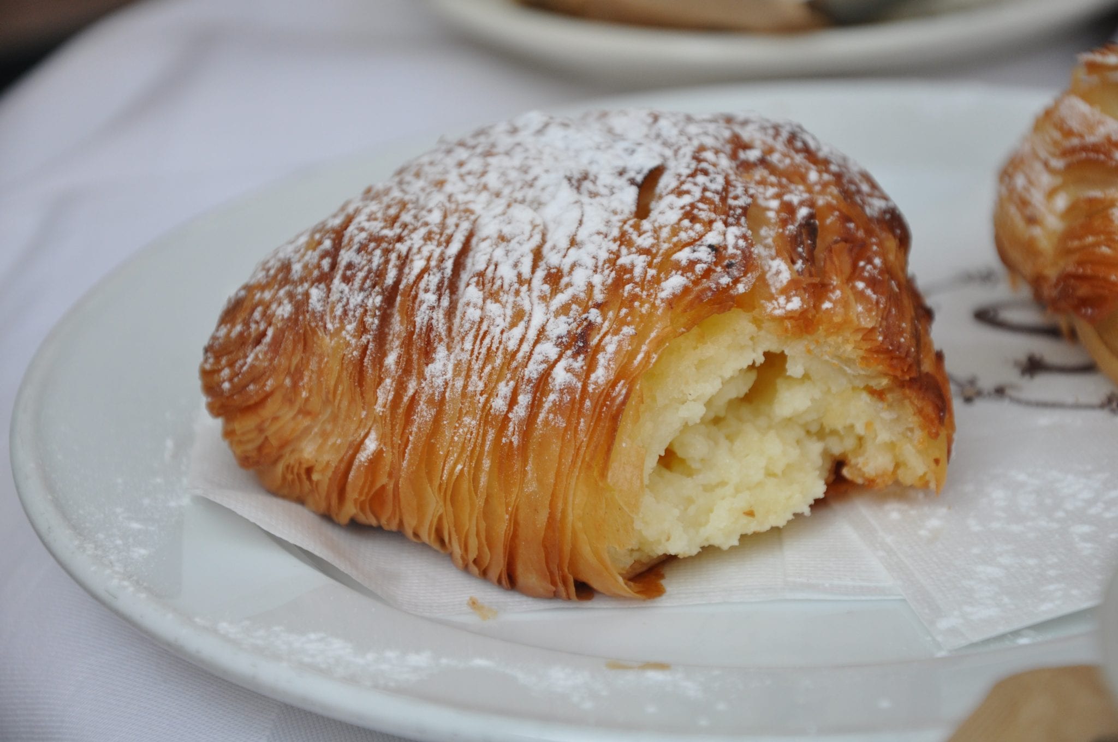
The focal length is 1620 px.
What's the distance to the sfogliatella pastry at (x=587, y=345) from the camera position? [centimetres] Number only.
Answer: 21.9
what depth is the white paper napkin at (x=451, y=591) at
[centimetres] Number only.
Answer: 22.8
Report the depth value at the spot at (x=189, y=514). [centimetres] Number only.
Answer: 23.0
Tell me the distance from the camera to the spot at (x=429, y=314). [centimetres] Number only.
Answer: 22.9
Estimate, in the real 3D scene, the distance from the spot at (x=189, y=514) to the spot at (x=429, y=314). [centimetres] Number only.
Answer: 4.5
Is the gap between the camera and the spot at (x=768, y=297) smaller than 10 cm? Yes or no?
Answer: no
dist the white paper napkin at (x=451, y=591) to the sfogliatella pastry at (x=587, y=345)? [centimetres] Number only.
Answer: 4.0
